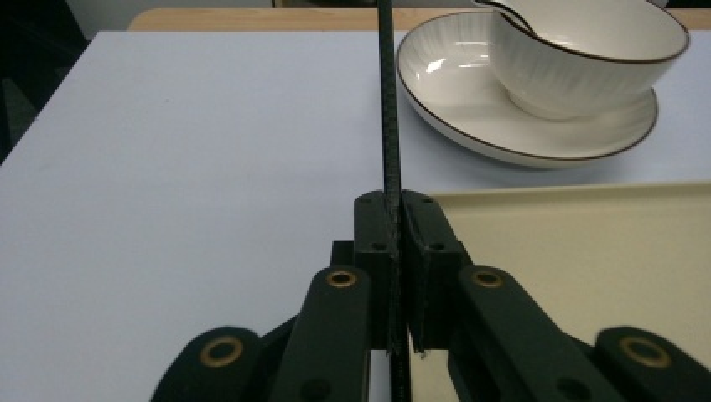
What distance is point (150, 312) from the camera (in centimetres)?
17.4

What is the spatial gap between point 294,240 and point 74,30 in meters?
1.266

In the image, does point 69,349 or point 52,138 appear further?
point 52,138

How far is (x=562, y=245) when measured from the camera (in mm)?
204

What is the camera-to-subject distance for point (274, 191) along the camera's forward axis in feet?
0.731

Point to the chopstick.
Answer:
(386, 101)

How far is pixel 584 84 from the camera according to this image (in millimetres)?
208

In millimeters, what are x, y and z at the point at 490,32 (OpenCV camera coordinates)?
(89, -111, 239)

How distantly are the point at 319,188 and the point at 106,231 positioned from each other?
0.121m

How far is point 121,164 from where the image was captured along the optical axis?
0.232m

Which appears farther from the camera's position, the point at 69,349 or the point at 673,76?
the point at 673,76

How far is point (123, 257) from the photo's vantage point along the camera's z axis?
0.627ft

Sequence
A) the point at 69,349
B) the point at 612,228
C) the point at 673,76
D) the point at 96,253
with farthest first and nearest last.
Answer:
the point at 673,76, the point at 612,228, the point at 96,253, the point at 69,349

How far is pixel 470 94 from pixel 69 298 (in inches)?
11.07

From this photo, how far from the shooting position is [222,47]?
1.059 feet

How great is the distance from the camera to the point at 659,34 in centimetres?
23.5

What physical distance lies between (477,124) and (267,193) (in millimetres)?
152

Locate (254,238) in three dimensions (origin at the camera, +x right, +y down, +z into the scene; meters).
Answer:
(-0.056, 0.021, 0.201)
